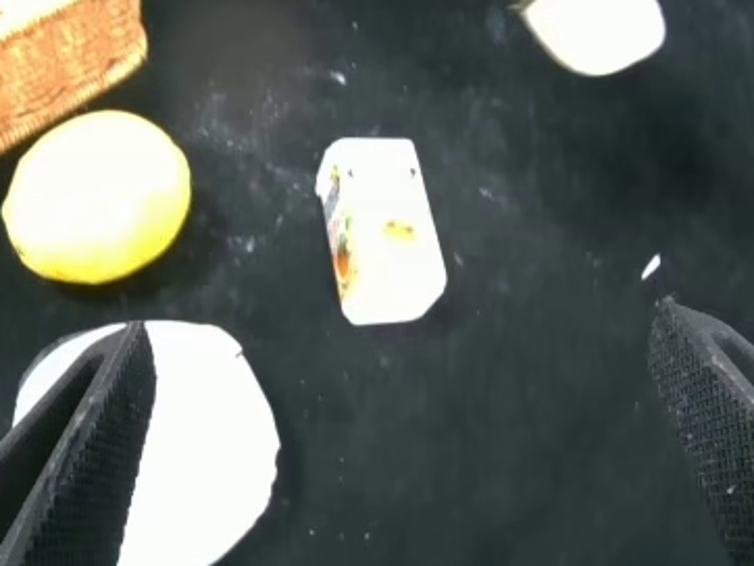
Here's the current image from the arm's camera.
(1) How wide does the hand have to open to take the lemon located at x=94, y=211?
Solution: 7.8 cm
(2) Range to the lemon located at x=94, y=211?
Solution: 26.8 cm
